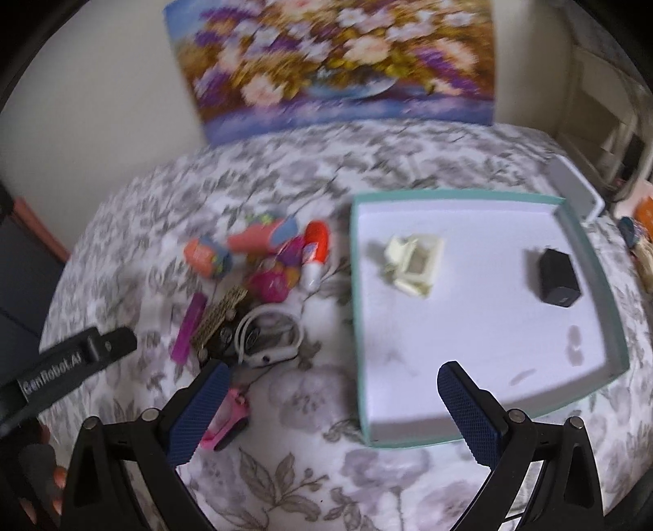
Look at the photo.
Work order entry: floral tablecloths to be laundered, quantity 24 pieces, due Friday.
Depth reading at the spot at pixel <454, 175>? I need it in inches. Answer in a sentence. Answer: It's 11.2 inches away.
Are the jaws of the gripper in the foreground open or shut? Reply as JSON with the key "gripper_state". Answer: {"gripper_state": "open"}
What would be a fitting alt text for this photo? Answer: A robot gripper reaches over a table with a floral cloth, where a tray holding two small objects sits beside a pile of colourful odds and ends.
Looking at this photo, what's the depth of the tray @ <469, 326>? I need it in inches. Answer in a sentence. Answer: The camera is 7.6 inches from the tray @ <469, 326>.
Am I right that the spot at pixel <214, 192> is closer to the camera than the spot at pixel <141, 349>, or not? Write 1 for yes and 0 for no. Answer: 0
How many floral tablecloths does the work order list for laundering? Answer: The work order lists 24 pieces for laundering.
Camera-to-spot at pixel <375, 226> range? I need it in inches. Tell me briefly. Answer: Looks like 10.2 inches.
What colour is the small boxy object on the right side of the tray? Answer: The small boxy object on the right side of the tray is black.
